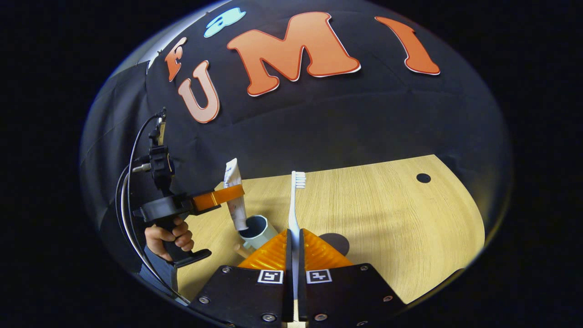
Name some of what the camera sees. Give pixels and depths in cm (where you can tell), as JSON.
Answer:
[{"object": "light blue cup", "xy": [259, 231]}, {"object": "white toothbrush", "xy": [294, 220]}, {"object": "dark round coaster", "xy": [336, 242], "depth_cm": 30.6}, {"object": "toothpaste tube", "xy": [237, 212], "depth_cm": 27.3}, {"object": "wooden desktop", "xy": [387, 228], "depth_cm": 28.3}]

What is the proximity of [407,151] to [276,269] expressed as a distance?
1.927ft

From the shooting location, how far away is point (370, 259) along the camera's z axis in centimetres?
22.7

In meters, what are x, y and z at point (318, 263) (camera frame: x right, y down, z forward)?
(0.017, 0.074, 0.079)

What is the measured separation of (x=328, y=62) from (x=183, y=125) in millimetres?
773

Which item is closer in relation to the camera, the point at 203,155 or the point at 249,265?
the point at 249,265

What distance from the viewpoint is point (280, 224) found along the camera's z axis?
1.430 feet

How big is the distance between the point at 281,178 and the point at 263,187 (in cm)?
9.5

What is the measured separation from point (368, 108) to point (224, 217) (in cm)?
70.2

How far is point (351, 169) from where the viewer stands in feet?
1.770

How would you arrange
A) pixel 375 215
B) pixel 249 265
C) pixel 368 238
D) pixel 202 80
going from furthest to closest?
pixel 202 80 > pixel 375 215 > pixel 368 238 > pixel 249 265

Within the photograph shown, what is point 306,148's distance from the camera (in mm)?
537

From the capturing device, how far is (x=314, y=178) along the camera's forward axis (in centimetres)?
57.6

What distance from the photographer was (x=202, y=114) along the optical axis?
0.542 m

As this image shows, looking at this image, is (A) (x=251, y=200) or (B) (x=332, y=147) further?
(A) (x=251, y=200)

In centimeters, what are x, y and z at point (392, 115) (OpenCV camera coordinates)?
(31.9, -18.9, 36.0)

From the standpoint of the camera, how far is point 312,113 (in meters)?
0.436

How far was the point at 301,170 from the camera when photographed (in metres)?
0.619
